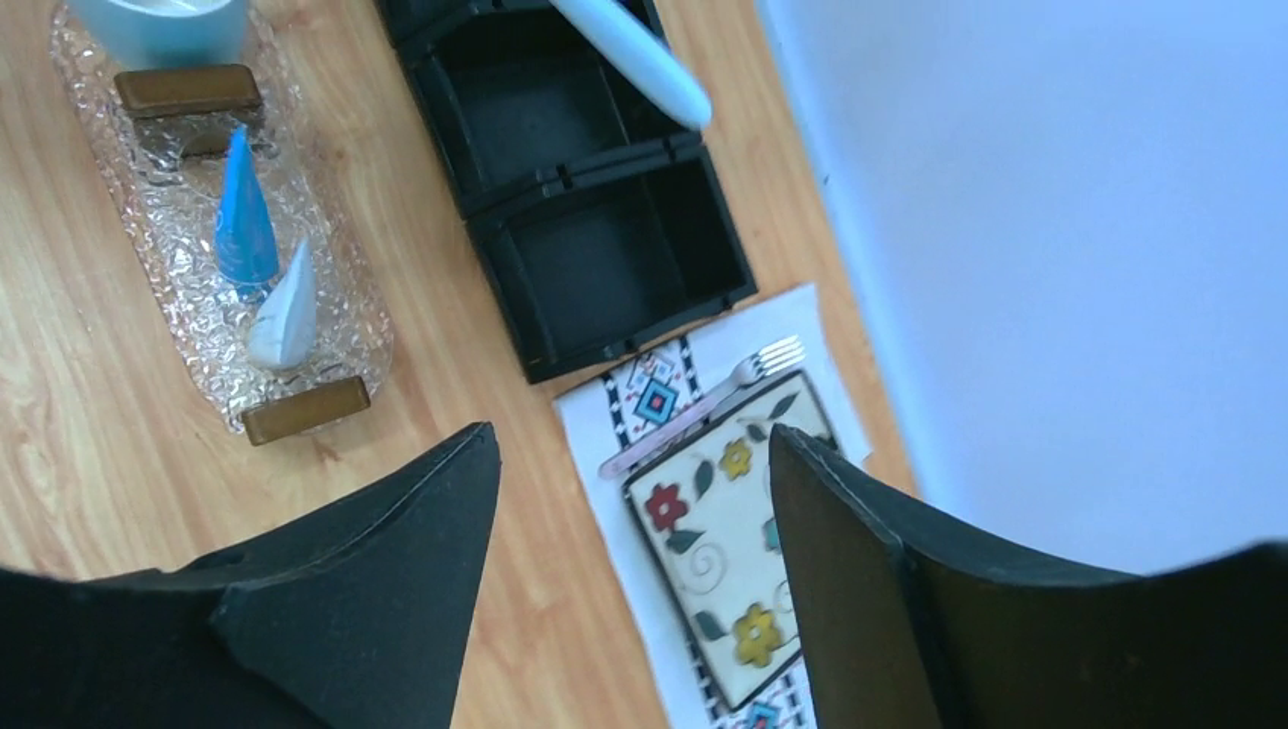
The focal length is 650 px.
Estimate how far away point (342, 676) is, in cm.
7.2
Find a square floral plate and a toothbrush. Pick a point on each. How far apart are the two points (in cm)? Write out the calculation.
Square floral plate: at (699, 501), depth ~ 52.8 cm
Toothbrush: at (614, 31), depth ~ 19.2 cm
Gap in the image plane ~ 21.9 cm
Depth gap = 52.8 - 19.2 = 33.6 cm
Straight-line distance = sqrt(gap in the image plane**2 + depth gap**2) = sqrt(21.9**2 + 33.6**2) = 40.1 cm
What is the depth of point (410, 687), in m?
0.09
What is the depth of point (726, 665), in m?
0.52
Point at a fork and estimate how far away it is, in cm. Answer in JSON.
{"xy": [779, 356], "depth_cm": 59.1}
